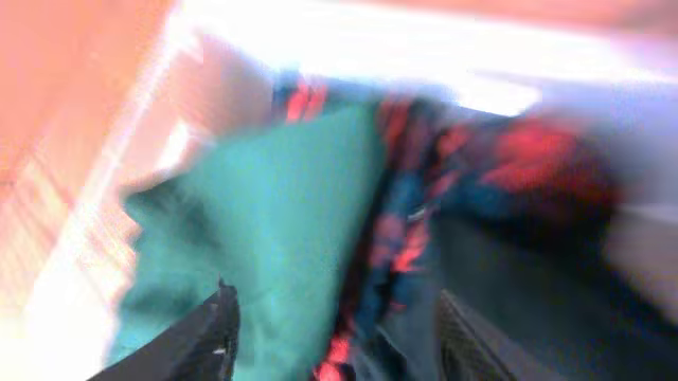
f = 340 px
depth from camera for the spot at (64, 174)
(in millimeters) I'd estimate 557 millimeters.
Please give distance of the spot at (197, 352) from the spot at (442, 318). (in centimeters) It comes to 5.8 centimeters.
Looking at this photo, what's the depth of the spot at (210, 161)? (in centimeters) Somewhere near 24.7 centimeters.
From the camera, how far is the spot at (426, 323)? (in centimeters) 17.7 centimeters.
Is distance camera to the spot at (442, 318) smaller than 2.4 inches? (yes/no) no
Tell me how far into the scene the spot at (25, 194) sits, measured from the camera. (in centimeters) 59.2 centimeters.
